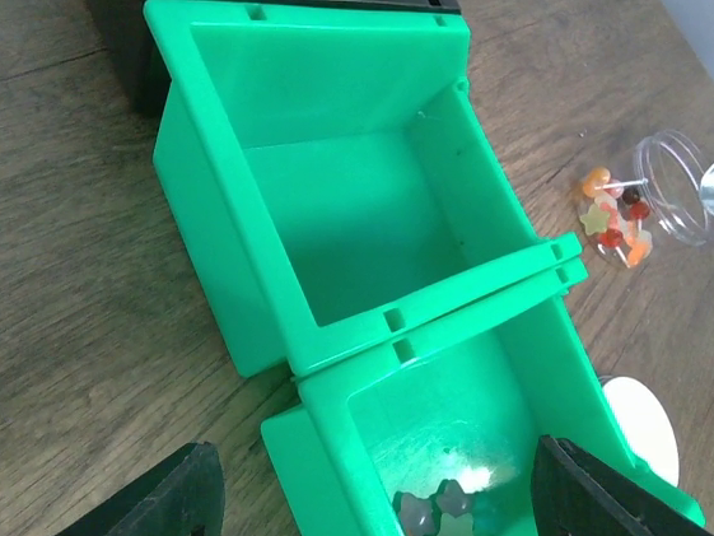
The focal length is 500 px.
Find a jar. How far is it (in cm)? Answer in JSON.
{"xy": [640, 209], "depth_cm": 38.2}
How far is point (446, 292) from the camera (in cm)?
16.8
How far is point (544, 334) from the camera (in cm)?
26.0
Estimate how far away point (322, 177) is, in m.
0.254
